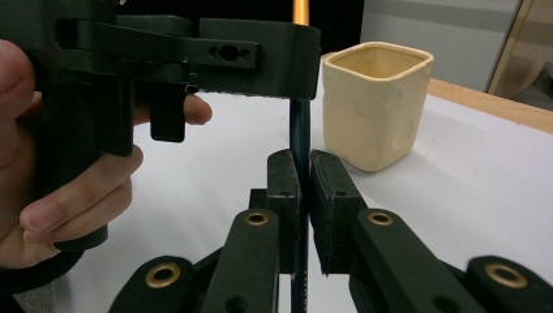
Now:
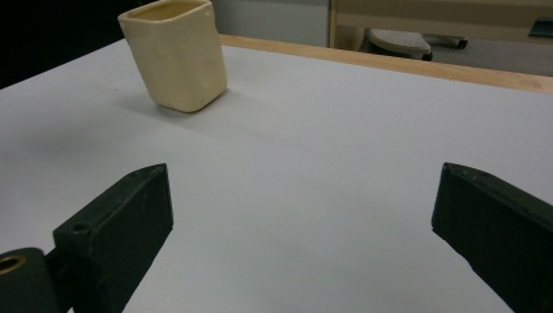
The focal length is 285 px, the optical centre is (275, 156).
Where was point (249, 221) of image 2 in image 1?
out of view
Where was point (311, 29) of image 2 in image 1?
[473, 57]
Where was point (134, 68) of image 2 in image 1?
hidden
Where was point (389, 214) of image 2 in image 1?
out of view
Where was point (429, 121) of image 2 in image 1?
out of view
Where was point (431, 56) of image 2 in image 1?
out of view
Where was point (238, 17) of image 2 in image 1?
[386, 35]
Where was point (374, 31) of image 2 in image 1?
out of view
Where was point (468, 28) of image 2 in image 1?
out of view
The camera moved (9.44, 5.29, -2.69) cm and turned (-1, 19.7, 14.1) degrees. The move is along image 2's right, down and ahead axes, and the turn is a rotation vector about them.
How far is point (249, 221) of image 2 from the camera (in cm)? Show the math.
Same point in image 1: out of view, so can't triangulate
Estimated depth ≈ 22.0 cm
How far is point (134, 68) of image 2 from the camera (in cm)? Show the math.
Same point in image 1: hidden, so can't triangulate
Estimated depth ≈ 46.8 cm
